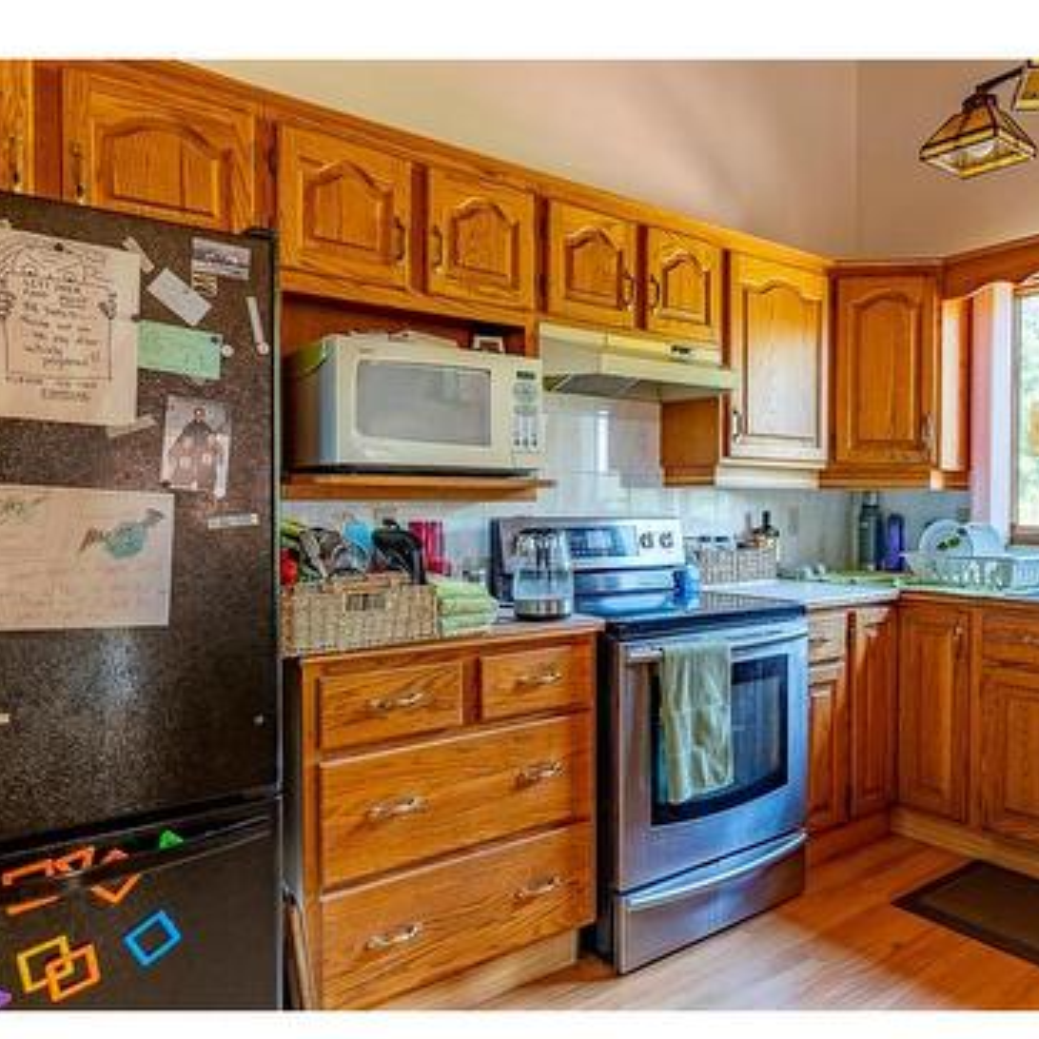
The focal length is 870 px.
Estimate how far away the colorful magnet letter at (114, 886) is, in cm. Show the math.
Edge pixels: (87, 892), (141, 877)
Actual size ≈ 8.9 cm
Size in the image = √((141 − 87)² + (892 − 877)²) = 56 px
Depth = focal length × actual size ÷ size in the image = 870 × 8.9 ÷ 56 = 138.3 cm
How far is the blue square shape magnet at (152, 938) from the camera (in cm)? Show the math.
Edge pixels: (130, 957), (175, 920)
Actual size ≈ 9.6 cm
Size in the image = √((175 − 130)² + (957 − 920)²) = 58 px
Depth = focal length × actual size ÷ size in the image = 870 × 9.6 ÷ 58 = 144.0 cm
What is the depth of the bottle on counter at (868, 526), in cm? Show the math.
Edge pixels: (871, 491), (866, 570)
Actual size ≈ 34.4 cm
Size in the image = √((871 − 866)² + (570 − 491)²) = 79 px
Depth = focal length × actual size ÷ size in the image = 870 × 34.4 ÷ 79 = 378.8 cm
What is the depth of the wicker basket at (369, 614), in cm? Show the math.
Edge pixels: (281, 623), (438, 604)
Actual size ≈ 34.4 cm
Size in the image = √((438 − 281)² + (623 − 604)²) = 158 px
Depth = focal length × actual size ÷ size in the image = 870 × 34.4 ÷ 158 = 189.4 cm
